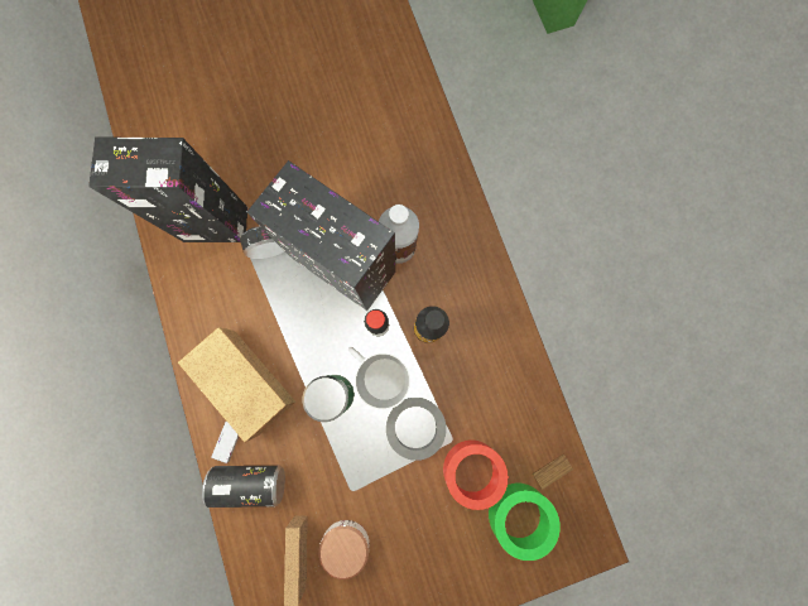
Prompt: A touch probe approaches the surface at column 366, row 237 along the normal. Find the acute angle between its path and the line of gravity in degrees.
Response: 0

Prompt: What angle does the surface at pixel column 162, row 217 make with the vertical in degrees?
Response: 0

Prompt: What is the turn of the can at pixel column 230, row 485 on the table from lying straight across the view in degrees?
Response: 1

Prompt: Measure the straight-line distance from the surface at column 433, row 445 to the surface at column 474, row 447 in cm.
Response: 7.2

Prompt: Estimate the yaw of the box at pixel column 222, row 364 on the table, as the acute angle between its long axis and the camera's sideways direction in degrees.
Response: 47

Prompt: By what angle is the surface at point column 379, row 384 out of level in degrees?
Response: 0

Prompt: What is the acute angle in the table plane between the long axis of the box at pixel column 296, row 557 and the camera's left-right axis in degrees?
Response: 89

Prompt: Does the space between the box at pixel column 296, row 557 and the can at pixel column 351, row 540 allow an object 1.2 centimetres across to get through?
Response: yes

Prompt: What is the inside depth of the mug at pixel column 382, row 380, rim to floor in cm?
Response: 10.7

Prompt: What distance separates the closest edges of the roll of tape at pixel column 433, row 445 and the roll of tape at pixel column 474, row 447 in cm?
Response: 2.2

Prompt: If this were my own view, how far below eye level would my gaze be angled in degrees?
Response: 81

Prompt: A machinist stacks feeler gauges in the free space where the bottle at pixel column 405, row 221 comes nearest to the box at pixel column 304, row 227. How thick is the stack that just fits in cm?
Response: 1.2

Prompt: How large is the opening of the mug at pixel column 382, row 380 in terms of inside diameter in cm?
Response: 8.6

